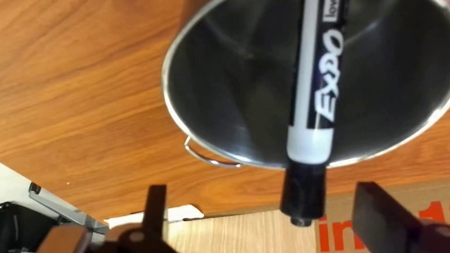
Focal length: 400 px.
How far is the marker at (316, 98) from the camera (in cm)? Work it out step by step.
True size ≈ 1.4 cm
Edge pixels: (292, 96), (335, 100)
Apparent size = √((335 - 292)² + (100 - 96)²) = 43 px
Distance from the camera = focal length × true size / apparent size = 400 × 1.4 / 43 = 13.0 cm
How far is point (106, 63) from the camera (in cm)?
23.2
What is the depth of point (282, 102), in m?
0.197
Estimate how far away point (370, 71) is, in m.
0.172
